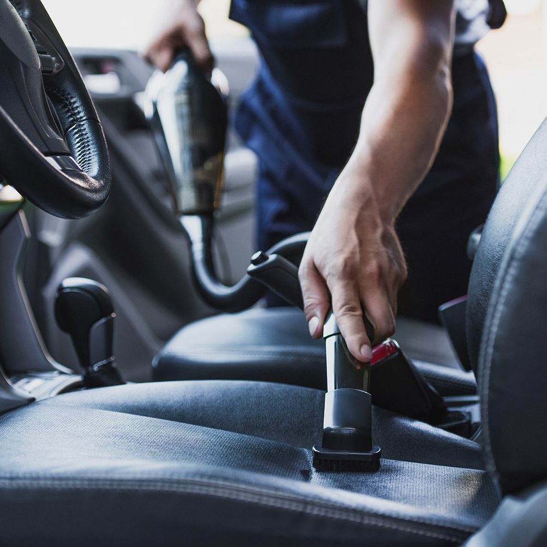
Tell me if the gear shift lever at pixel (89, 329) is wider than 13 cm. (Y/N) N
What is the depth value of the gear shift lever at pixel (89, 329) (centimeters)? 131 cm
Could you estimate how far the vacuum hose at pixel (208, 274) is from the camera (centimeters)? 154 cm
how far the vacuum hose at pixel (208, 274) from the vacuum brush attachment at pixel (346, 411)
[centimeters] 57 cm
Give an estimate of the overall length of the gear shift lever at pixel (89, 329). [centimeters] 15 cm
